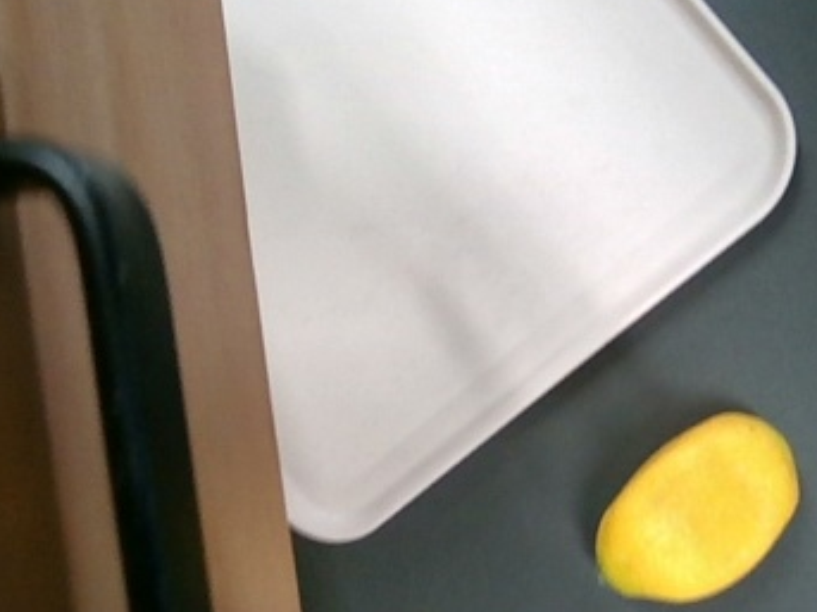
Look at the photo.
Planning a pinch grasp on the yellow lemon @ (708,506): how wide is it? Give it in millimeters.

About 53 mm

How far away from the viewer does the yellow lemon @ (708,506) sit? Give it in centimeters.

About 32.3 cm

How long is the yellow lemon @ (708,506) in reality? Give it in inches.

About 3.2 in

